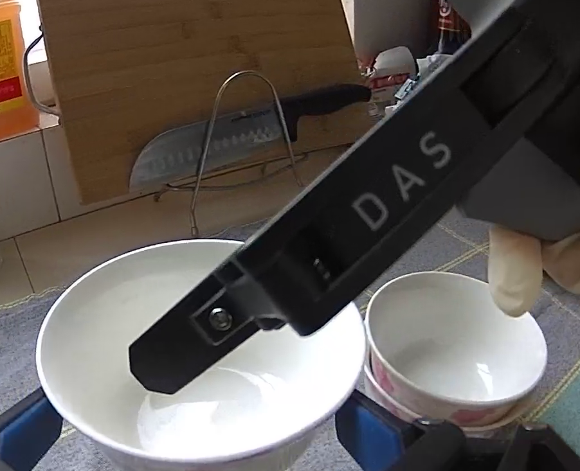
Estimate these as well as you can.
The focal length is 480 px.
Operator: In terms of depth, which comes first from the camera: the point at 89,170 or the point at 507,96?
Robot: the point at 507,96
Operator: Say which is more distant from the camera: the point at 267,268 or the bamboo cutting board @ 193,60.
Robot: the bamboo cutting board @ 193,60
